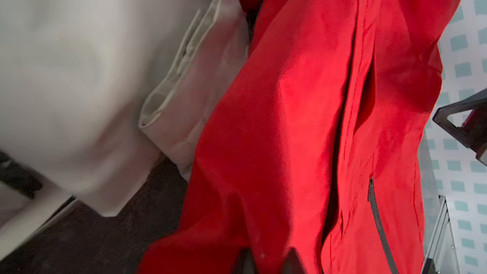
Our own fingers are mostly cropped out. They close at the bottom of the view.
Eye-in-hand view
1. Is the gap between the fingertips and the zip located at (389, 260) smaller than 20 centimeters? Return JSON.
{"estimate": false}
